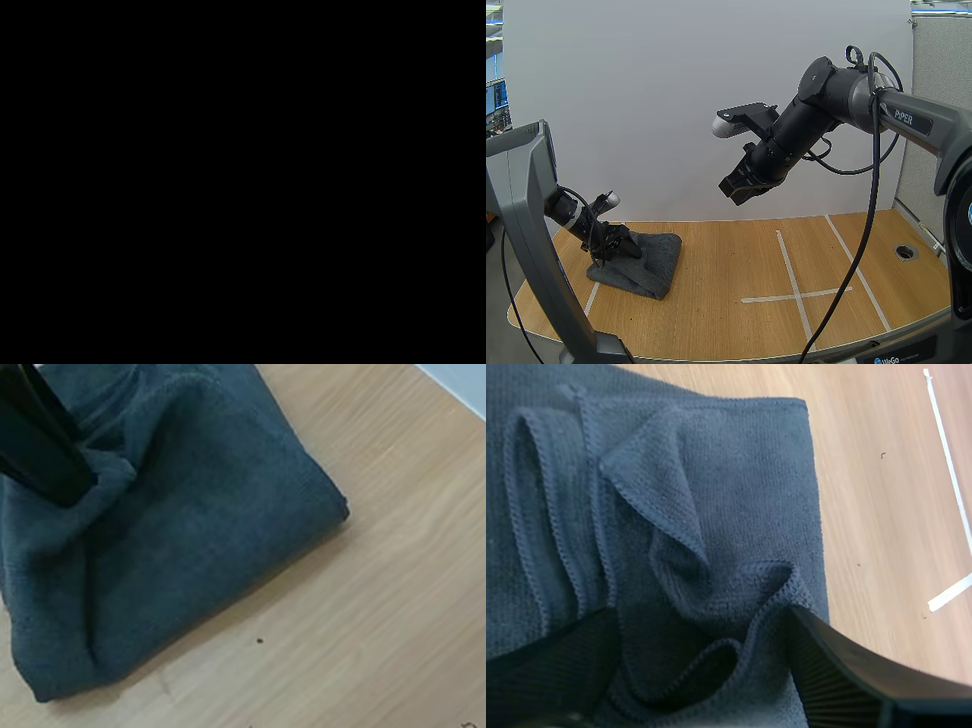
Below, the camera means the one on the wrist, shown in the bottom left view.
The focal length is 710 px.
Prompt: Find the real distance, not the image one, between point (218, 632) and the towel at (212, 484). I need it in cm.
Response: approximately 8.6 centimetres

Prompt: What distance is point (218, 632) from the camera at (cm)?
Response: approximately 38.1 centimetres

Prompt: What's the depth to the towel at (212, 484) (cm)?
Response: approximately 41.0 centimetres

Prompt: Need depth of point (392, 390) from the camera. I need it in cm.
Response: approximately 45.4 centimetres

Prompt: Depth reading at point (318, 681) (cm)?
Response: approximately 36.2 centimetres

